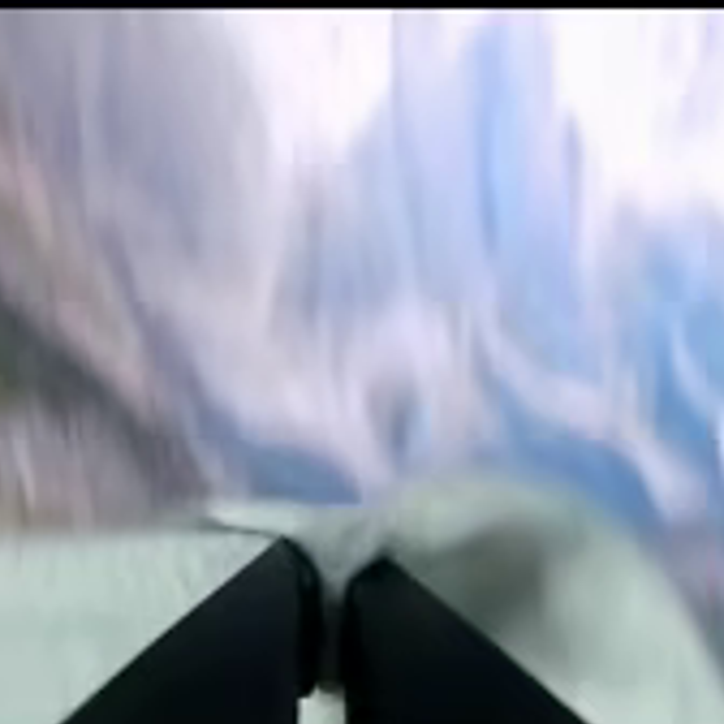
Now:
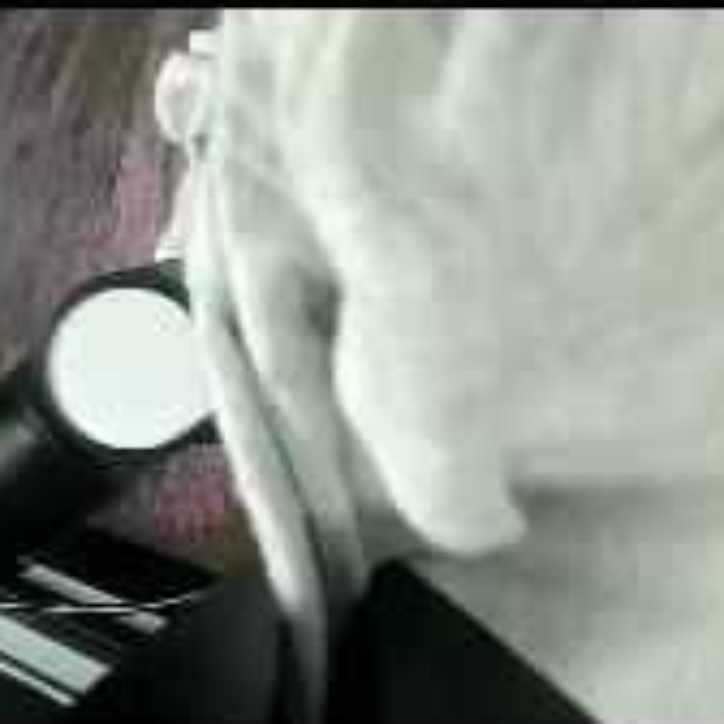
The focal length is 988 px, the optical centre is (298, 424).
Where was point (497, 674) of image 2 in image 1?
on the gripper
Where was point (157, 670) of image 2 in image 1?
on the gripper
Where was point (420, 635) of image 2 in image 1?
on the gripper
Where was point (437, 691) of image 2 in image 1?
on the gripper
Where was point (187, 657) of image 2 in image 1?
on the gripper
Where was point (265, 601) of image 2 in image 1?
on the gripper
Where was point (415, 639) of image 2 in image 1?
on the gripper
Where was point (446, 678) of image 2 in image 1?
on the gripper
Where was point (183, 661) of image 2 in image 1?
on the gripper
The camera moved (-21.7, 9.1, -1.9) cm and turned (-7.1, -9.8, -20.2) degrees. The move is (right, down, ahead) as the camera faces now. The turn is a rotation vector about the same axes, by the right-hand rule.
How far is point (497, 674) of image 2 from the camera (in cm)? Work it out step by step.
Same point in image 1: it moves with the camera, so can't triangulate
Depth by eye ≈ 11.0 cm
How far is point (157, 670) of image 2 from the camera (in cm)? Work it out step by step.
Same point in image 1: it moves with the camera, so can't triangulate
Depth by eye ≈ 11.0 cm
